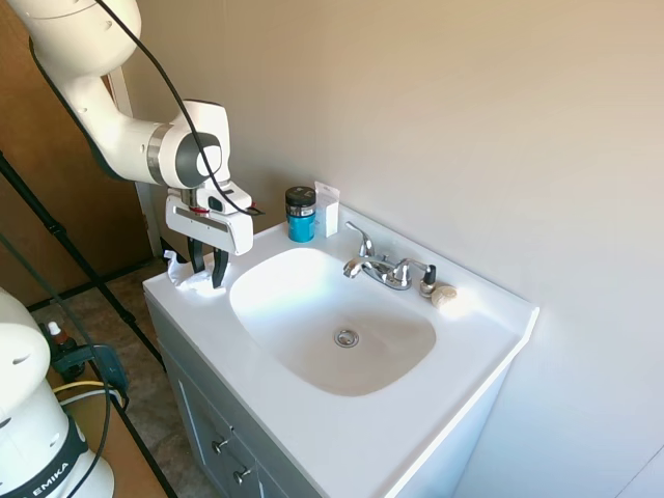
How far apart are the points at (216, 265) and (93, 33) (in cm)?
45.0
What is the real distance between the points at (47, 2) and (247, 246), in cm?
44.1
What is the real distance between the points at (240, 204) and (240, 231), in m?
0.05
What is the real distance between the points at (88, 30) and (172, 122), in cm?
22.0
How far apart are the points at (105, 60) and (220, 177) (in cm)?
29.4
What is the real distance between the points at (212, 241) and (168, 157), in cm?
20.5
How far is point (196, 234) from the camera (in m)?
0.78
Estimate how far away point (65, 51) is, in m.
0.42
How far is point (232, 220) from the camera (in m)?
0.70
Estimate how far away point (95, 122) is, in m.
0.57
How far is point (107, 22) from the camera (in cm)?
40.7
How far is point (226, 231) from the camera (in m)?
0.73
